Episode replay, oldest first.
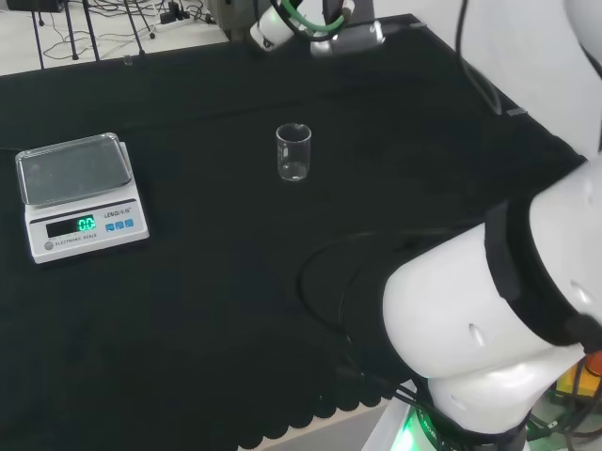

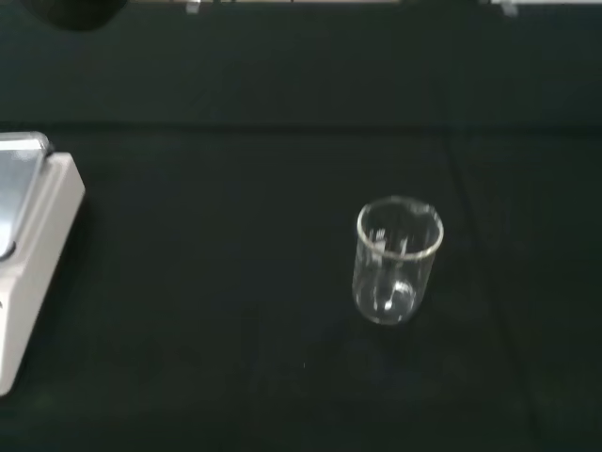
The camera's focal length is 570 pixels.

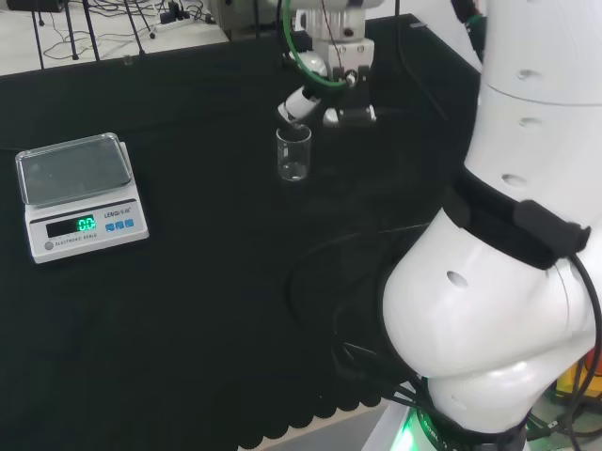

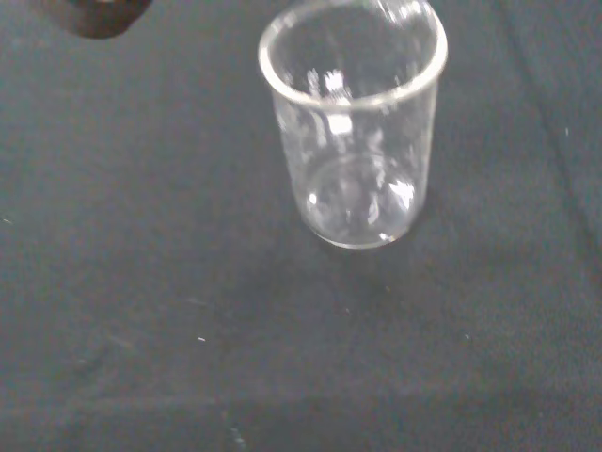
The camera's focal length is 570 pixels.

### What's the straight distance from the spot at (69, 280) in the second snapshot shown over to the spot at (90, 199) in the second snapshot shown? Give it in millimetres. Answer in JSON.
{"answer_mm": 103}

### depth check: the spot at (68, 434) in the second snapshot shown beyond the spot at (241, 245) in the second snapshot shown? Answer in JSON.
{"answer": false}

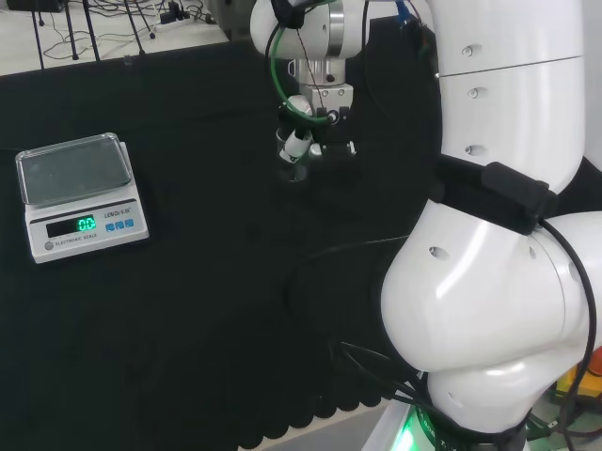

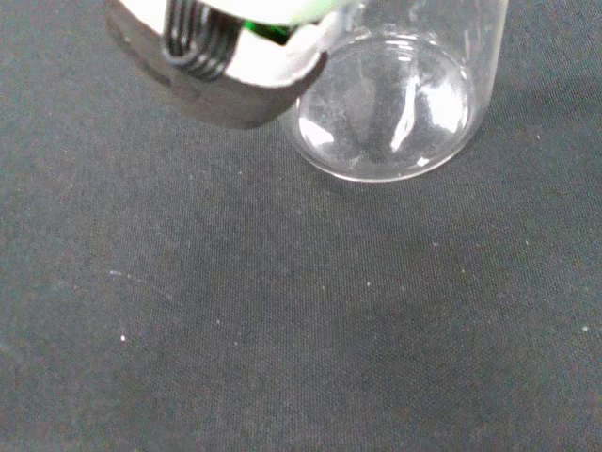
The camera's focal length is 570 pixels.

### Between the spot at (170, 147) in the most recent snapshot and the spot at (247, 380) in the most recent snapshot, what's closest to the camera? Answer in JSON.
{"answer": "spot at (247, 380) in the most recent snapshot"}

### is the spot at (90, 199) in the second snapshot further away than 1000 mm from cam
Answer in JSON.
{"answer": false}

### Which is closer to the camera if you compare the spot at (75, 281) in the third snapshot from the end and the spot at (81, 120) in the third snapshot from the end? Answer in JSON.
{"answer": "spot at (75, 281) in the third snapshot from the end"}

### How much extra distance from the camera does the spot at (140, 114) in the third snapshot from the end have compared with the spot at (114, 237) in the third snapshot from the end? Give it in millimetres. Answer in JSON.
{"answer_mm": 49}

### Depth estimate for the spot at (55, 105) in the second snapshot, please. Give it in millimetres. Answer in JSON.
{"answer_mm": 699}

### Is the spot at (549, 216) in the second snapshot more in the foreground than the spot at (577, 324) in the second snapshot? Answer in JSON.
{"answer": false}

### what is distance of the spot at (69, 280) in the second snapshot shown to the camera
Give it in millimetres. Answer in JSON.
{"answer_mm": 524}

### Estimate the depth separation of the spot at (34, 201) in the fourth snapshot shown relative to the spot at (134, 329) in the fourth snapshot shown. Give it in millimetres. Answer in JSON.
{"answer_mm": 49}

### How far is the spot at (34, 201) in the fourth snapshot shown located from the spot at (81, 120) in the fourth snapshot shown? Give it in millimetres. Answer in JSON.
{"answer_mm": 60}

